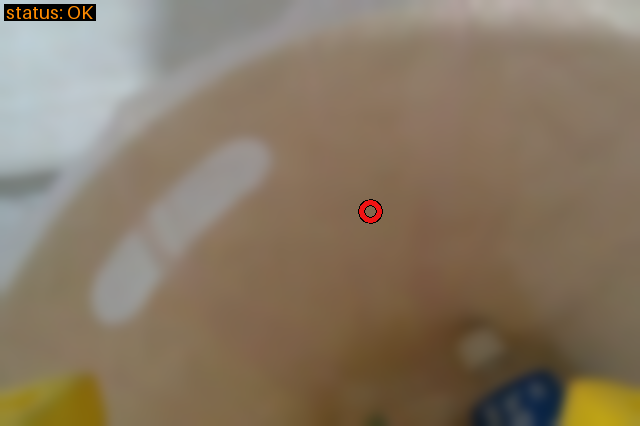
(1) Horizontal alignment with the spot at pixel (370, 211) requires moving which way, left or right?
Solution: right
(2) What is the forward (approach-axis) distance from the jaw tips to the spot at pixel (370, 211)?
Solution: about 15.6 cm
